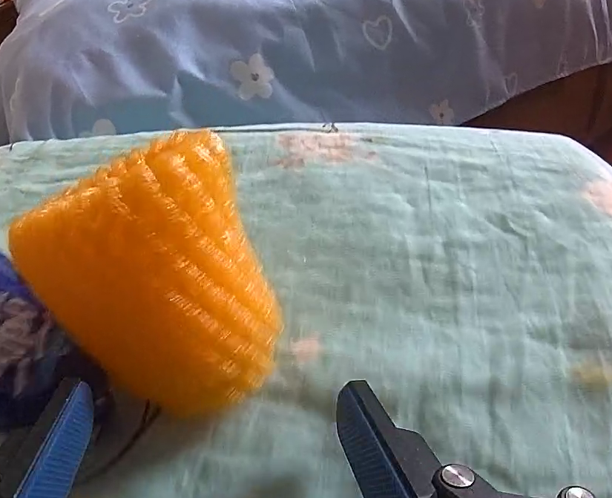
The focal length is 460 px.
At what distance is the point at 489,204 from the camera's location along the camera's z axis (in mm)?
184

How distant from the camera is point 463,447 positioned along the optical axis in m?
0.12

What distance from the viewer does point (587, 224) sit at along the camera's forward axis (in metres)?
0.17

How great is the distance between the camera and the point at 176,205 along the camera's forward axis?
108 mm

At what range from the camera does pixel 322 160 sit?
0.22 m

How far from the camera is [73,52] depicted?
34.5 cm

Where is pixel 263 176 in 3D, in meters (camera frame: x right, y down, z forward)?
(-0.019, -0.034, 0.215)

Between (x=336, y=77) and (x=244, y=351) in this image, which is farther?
(x=336, y=77)

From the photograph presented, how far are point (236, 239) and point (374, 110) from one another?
0.38 metres

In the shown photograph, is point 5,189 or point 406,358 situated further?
point 5,189

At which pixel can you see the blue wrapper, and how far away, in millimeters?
[1,344], 114 millimeters

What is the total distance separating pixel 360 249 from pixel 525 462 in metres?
0.10

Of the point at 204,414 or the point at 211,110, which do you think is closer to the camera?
the point at 204,414

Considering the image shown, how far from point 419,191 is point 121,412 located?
0.15m

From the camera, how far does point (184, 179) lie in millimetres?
110

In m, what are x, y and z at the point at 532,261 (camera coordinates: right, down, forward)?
(0.088, 0.004, 0.160)

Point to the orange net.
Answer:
[157, 277]

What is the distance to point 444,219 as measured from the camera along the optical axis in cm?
18.1

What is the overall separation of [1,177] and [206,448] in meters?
0.26
